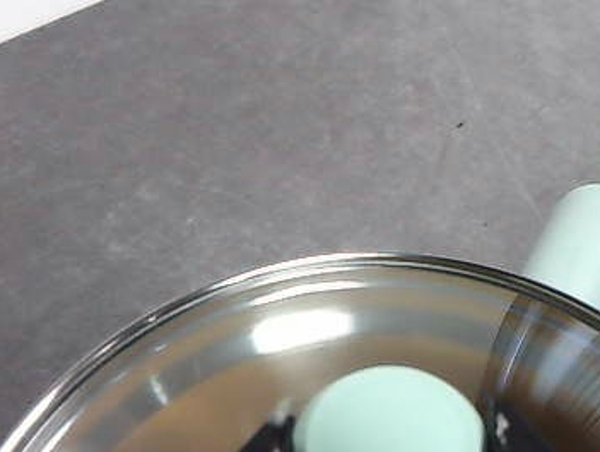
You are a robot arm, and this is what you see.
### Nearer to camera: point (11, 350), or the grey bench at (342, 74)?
point (11, 350)

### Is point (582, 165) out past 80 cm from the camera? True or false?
False.

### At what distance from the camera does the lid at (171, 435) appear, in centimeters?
17.1

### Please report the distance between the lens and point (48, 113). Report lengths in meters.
0.498

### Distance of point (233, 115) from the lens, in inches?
19.4

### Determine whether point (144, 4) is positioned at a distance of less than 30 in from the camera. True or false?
True.

